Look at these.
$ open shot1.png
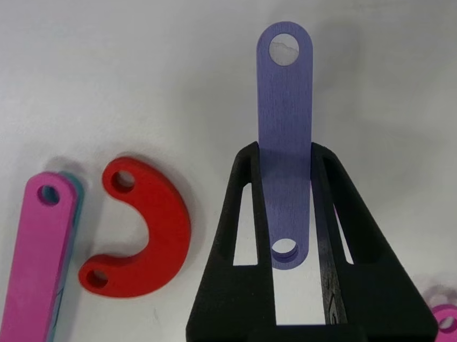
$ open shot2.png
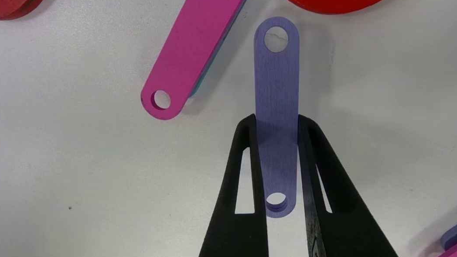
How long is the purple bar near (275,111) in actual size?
Probably 9.1 centimetres.
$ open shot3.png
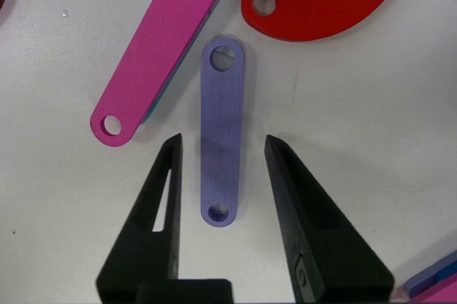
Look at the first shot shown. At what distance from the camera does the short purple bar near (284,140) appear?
Somewhere near 12.3 centimetres.
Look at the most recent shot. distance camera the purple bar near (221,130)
Close to 12.7 centimetres.
